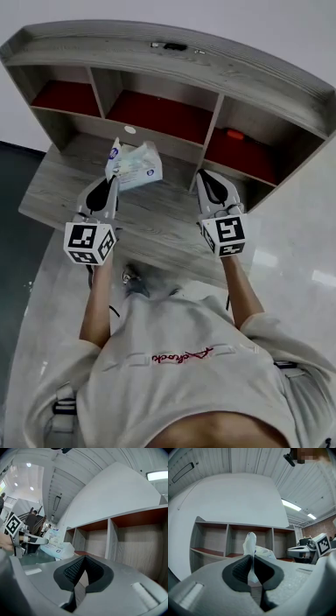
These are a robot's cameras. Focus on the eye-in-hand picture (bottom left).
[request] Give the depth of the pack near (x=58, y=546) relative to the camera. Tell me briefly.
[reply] The camera is separated from the pack near (x=58, y=546) by 17.7 centimetres.
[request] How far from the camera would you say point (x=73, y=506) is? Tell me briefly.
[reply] Looking through the camera, point (x=73, y=506) is about 135.7 centimetres away.
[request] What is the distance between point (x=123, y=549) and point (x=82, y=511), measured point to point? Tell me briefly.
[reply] The real-world distance between point (x=123, y=549) and point (x=82, y=511) is approximately 72.7 centimetres.
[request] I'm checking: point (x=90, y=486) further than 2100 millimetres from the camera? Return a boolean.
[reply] false
